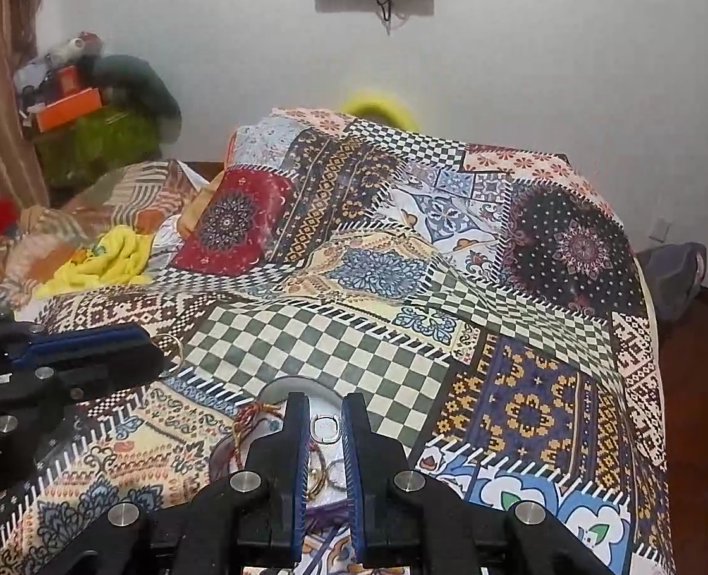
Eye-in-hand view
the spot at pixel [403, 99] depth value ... 129 centimetres.
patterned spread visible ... YES.
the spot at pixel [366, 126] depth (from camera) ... 77 centimetres.
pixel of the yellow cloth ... [109, 262]
